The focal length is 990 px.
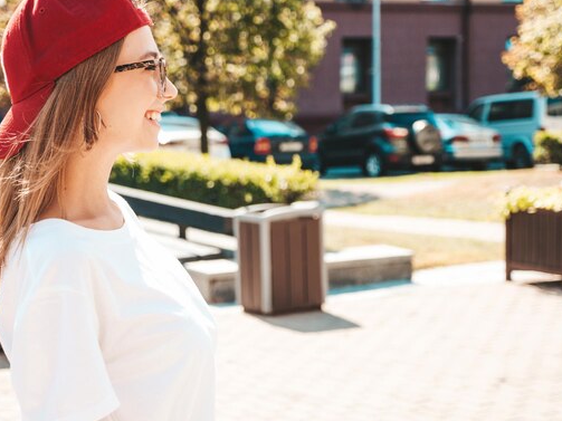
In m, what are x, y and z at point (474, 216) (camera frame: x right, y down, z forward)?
(3.07, 0.09, 15.88)

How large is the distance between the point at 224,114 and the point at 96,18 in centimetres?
3283

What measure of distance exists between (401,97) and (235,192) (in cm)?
2638

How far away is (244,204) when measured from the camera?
39.2 ft

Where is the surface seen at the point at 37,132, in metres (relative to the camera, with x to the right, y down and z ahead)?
(-0.43, -0.14, 1.74)

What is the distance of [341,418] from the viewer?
19.5 ft

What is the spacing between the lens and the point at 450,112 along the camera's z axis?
39053mm

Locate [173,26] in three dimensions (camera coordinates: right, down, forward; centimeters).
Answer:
(-191, -329, 1775)

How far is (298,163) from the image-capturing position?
11.6 meters

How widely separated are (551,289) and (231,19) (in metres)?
9.60

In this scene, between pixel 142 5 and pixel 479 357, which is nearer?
pixel 142 5

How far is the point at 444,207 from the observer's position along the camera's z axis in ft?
55.7

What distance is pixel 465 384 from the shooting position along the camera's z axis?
6.64 metres

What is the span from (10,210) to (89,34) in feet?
1.14

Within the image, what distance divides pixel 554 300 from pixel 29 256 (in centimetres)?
840

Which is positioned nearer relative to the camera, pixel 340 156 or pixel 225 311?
pixel 225 311

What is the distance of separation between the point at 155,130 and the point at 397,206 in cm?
1559

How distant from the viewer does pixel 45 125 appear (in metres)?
1.74

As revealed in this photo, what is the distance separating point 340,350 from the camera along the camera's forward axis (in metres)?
7.65

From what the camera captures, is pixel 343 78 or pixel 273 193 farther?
pixel 343 78

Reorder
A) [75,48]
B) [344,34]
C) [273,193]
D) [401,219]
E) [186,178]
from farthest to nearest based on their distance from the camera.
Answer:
[344,34] → [401,219] → [186,178] → [273,193] → [75,48]

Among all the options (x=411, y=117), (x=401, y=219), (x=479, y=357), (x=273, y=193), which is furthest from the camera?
(x=411, y=117)

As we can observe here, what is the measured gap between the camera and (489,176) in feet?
66.9
